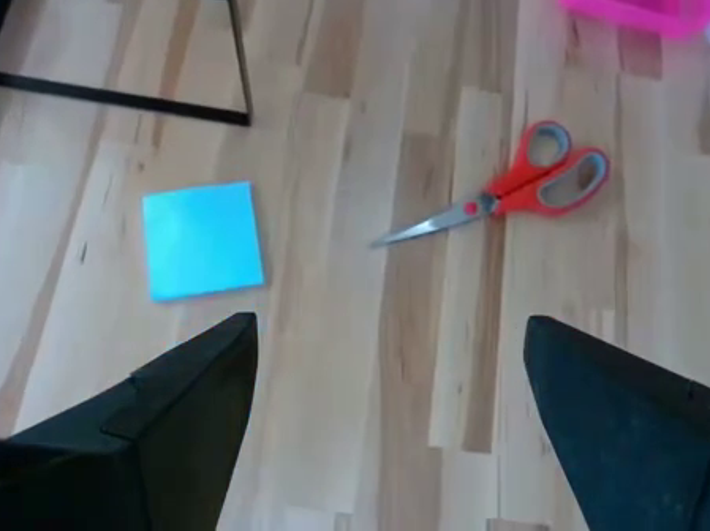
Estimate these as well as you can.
Q1. If I put my fingers on the left side of the light-blue notepad, from the camera's view, are they between the light-blue notepad and the scissors?
[a] yes [b] no
A1. [b]

Q2. Tapping the light-blue notepad on its right side as the camera sees it: will that move the light-blue notepad away from the scissors?
[a] yes [b] no
A2. [a]

